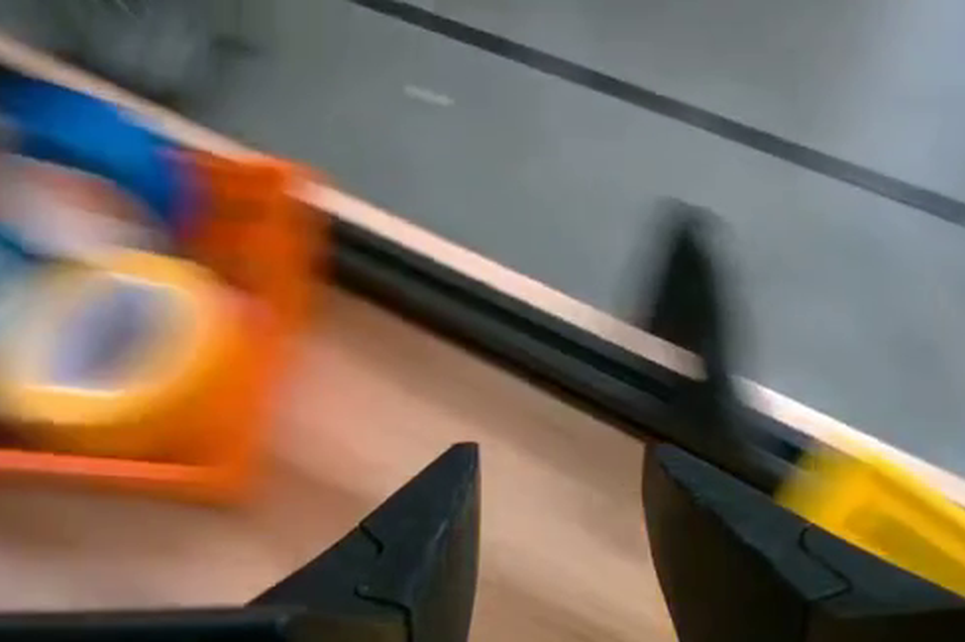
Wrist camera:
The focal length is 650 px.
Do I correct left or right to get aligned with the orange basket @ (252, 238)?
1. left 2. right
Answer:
1
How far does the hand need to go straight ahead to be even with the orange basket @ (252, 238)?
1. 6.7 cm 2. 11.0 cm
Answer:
2
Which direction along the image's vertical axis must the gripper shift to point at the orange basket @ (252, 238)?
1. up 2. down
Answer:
1
